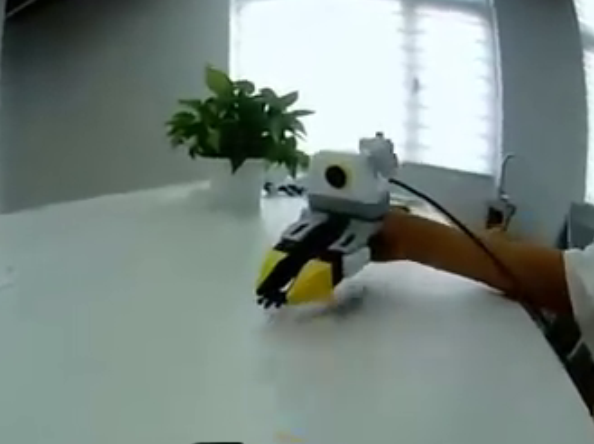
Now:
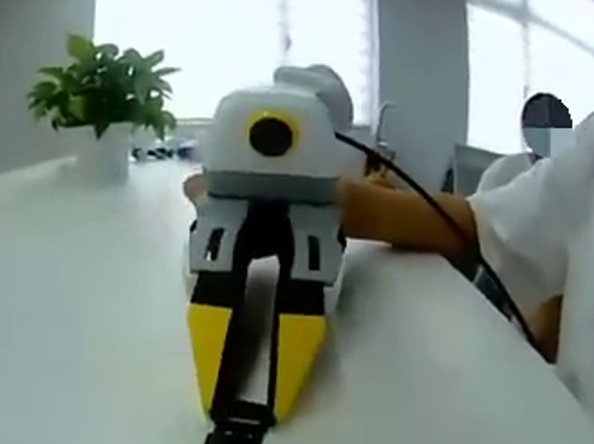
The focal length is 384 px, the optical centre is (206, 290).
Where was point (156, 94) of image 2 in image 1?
[289, 134]
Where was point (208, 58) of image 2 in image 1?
[340, 97]
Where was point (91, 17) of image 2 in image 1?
[225, 48]
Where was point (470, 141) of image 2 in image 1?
[588, 199]
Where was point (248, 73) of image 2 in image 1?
[376, 114]
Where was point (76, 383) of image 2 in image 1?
[199, 384]
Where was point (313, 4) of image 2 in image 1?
[436, 46]
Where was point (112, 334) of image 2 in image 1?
[234, 351]
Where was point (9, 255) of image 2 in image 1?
[147, 271]
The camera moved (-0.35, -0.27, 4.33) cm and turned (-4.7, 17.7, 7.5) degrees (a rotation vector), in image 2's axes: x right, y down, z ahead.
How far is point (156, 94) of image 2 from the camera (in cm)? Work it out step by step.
Same point in image 1: (289, 134)
Lens distortion: too large to triangulate
Depth by eye: about 84.0 cm
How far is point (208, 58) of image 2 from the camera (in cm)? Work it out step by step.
Same point in image 1: (340, 97)
Lens distortion: too large to triangulate
Depth by eye: about 199.7 cm
